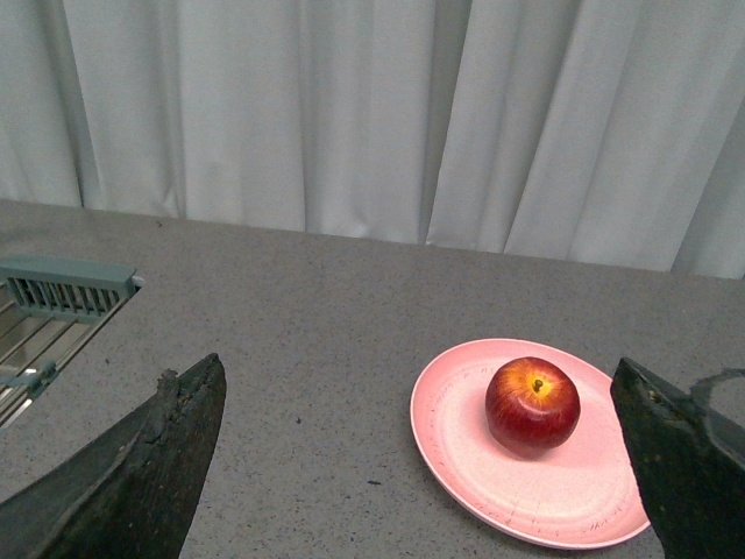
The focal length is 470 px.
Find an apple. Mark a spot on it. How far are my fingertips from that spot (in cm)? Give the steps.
Where the fingertips would meet: pixel (419, 371), depth ≈ 10.2 cm
Apple: pixel (531, 395), depth ≈ 39.1 cm
Forward = object depth - fingertip depth = 39.1 - 10.2 = 28.9 cm
Right of the fingertips ≈ 12.4 cm
Down from the fingertips ≈ 7.3 cm
Total distance = √(forward² + right² + down²) = √(28.9² + 12.4² + 7.3²) = 32.3 cm
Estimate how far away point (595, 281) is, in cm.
70.3
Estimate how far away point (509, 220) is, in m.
0.73
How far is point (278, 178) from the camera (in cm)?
73.7
